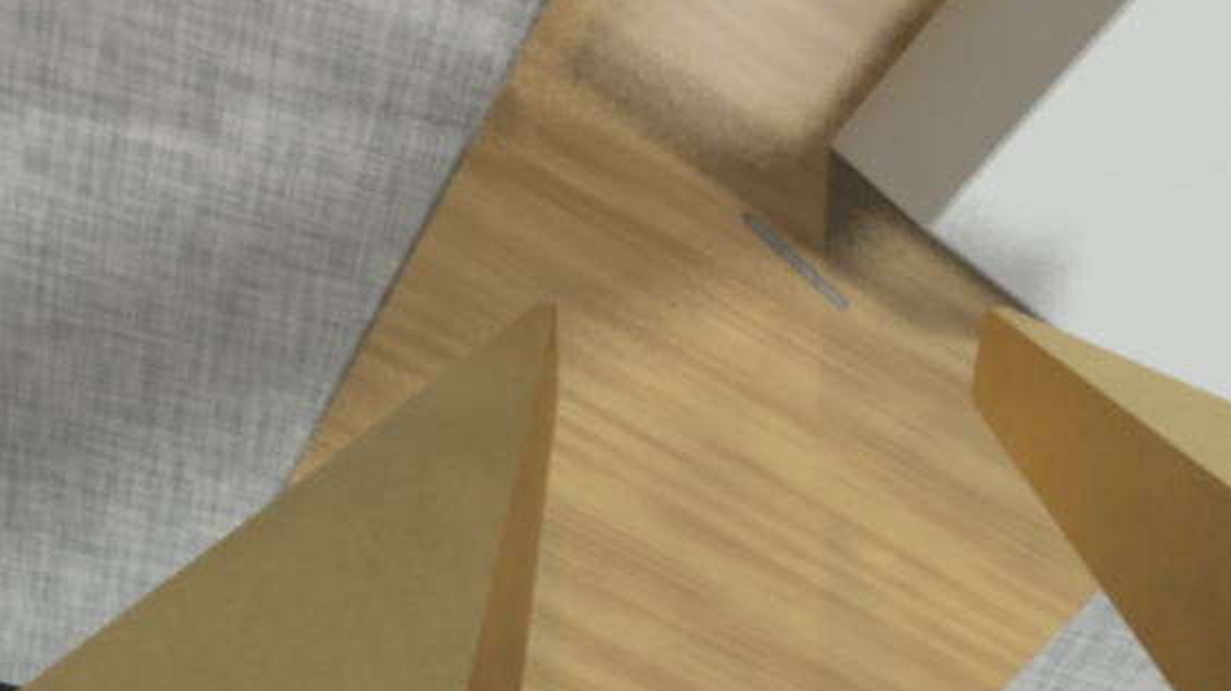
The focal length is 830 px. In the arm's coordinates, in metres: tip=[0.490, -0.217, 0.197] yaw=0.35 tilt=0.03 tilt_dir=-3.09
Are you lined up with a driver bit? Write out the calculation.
Driver bit: pixel (797, 262)
Where the gripper would land: (716, 194)
Error right in the picture ≈ 0.024 m
Error up in the picture ≈ -0.018 m
Picture right, in the arm's axes = (cos(yaw), sin(yaw)) = (cos(0.35), sin(0.35)) = (0.939, 0.343)
Picture up, in the arm's axes = (-sin(yaw), cos(yaw)) = (-0.343, 0.939)
Move = error right · picture right + error up · picture up = 0.024 · (0.939, 0.343) + (-0.018) · (-0.343, 0.939) = (0.029, -0.009) m
New position = tip + move = (0.490, -0.217) + (0.029, -0.009) = (0.519, -0.226) m
Distance to move = √(0.029² + (-0.009)²) = 0.030 m
Lined up (within 0.02 m)? 0.030 ≥ 0.02, so no
